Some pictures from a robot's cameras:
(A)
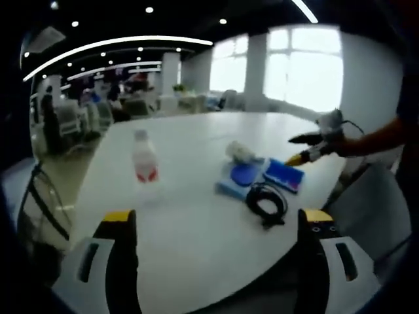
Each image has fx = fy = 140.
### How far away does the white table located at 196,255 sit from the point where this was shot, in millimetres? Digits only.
197

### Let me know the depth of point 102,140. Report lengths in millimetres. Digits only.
598

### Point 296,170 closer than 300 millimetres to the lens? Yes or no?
no

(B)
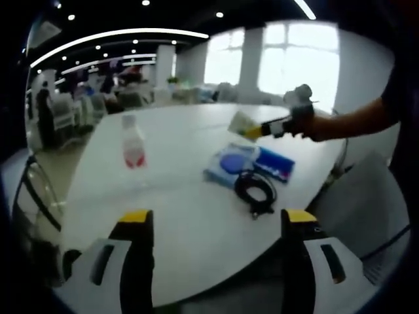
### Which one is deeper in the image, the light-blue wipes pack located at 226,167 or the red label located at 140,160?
light-blue wipes pack

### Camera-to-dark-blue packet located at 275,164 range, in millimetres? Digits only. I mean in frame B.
416

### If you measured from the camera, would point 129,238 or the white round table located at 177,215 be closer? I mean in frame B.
point 129,238

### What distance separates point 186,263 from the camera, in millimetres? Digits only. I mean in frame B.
168

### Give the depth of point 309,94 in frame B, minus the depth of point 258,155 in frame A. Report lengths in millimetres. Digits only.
-327

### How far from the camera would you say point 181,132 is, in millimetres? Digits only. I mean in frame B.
631

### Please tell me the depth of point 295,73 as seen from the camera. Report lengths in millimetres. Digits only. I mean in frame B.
2006

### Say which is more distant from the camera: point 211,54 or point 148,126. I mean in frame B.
point 211,54

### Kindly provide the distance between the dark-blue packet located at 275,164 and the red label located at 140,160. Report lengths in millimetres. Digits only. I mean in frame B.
382

